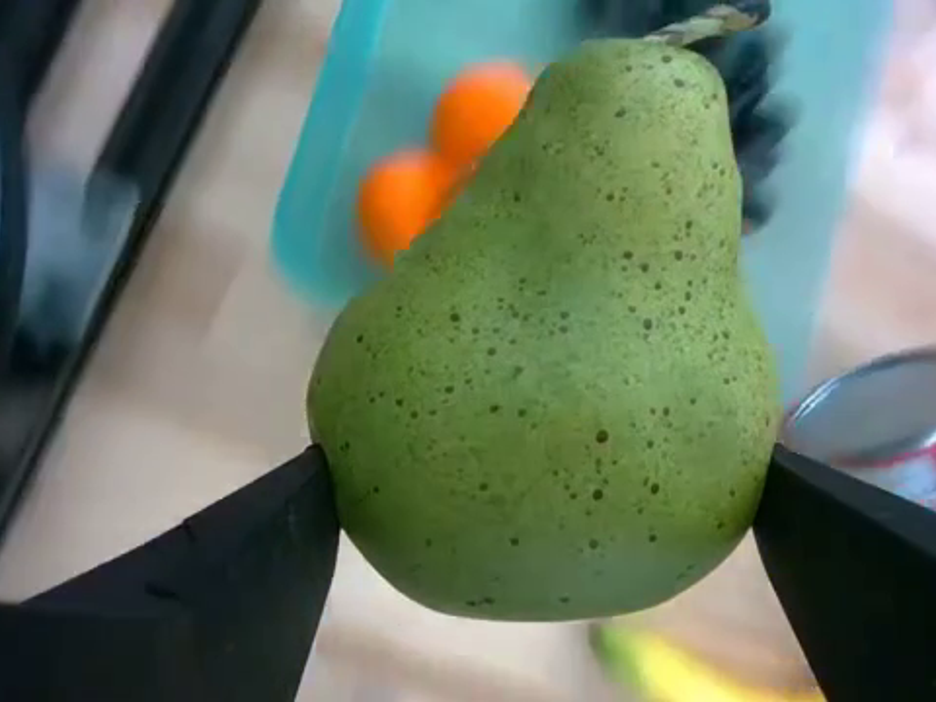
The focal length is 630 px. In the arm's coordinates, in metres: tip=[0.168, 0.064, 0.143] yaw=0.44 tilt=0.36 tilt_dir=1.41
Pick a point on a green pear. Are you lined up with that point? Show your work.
Green pear: at (550, 340)
Going straight down, the gripper lands at: (551, 467)
Gap right in the picture ≈ -0.007 m
Gap up in the picture ≈ 0.023 m
Picture right, in the arm's axes = (cos(yaw), sin(yaw)) = (cos(0.44), sin(0.44)) = (0.905, 0.426)
Picture up, in the arm's axes = (-sin(yaw), cos(yaw)) = (-0.426, 0.905)
Move = gap right × picture right + gap up × picture up = -0.007 × (0.905, 0.426) + 0.023 × (-0.426, 0.905) = (-0.016, 0.018) m
Target = tip + move = (0.168, 0.064) + (-0.016, 0.018) = (0.152, 0.082) m
Length of the move = √((-0.016)² + 0.018²) = 0.024 m
Lined up (within 0.02 m)? 0.024 ≥ 0.02, so no
